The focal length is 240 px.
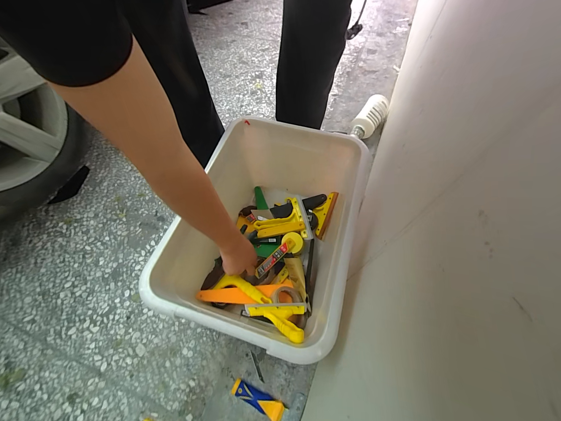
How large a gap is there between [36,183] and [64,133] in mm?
180

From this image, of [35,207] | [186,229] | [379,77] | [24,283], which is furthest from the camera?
[379,77]

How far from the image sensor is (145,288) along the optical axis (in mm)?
392

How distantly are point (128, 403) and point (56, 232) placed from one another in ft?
1.805

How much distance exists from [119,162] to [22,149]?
0.237 m

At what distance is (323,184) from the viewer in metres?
0.687

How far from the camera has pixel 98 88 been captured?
21.4 centimetres

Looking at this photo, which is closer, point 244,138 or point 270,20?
point 244,138

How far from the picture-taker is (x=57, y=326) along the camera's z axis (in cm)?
61.3

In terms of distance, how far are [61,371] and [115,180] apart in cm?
55.8

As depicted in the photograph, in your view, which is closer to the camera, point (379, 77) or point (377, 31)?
point (379, 77)

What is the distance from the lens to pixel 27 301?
0.646m

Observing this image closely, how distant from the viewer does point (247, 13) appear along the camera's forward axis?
1.364 m

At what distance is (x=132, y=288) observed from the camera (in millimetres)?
651

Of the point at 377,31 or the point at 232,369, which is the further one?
the point at 377,31

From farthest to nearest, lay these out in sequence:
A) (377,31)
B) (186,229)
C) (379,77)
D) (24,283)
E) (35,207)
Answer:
1. (377,31)
2. (379,77)
3. (35,207)
4. (24,283)
5. (186,229)

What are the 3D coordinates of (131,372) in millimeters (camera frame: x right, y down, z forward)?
(-353, 384, 560)

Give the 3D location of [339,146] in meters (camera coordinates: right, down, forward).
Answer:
(0.141, -0.153, 0.564)

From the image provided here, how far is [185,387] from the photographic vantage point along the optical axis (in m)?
0.542

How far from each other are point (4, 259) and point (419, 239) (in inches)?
42.49

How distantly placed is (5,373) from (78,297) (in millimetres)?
205

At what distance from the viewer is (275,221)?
2.230 feet

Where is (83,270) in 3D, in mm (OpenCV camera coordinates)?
(-566, 172, 679)
